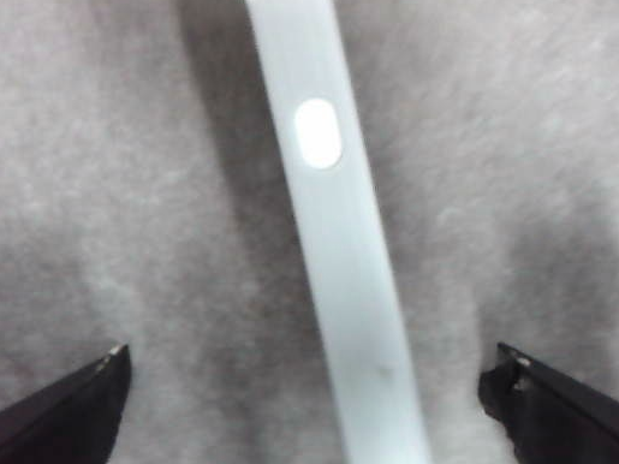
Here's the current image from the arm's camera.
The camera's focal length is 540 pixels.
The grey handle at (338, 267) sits 12.4 centimeters from the camera.
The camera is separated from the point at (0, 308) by 13.7 centimeters.
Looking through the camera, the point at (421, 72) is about 15.1 centimeters away.
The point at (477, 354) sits 13.9 centimeters from the camera.
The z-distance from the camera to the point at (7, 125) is 14.5 centimeters.
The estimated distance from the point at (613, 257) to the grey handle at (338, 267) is 7.6 centimeters.
